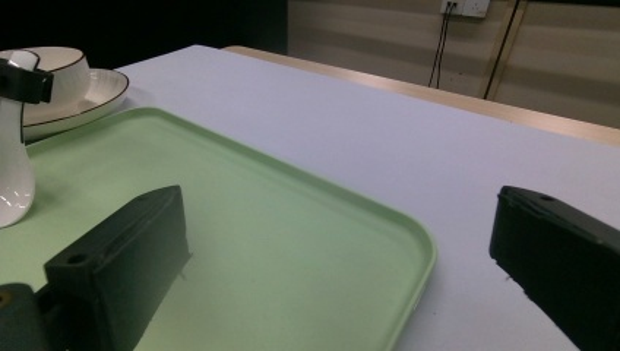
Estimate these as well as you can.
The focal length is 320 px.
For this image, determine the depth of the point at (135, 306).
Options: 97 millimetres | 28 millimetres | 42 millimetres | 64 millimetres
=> 64 millimetres
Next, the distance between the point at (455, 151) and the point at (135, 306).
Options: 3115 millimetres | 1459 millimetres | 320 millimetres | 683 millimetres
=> 320 millimetres
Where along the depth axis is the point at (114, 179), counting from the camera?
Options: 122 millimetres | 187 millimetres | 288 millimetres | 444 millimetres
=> 288 millimetres
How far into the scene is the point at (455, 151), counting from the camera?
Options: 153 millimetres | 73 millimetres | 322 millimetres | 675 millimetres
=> 322 millimetres
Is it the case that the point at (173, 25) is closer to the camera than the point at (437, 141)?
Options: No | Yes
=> No
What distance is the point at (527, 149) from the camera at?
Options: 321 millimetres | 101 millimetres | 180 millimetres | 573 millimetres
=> 321 millimetres
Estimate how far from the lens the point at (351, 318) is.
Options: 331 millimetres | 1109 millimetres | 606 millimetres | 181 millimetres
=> 181 millimetres
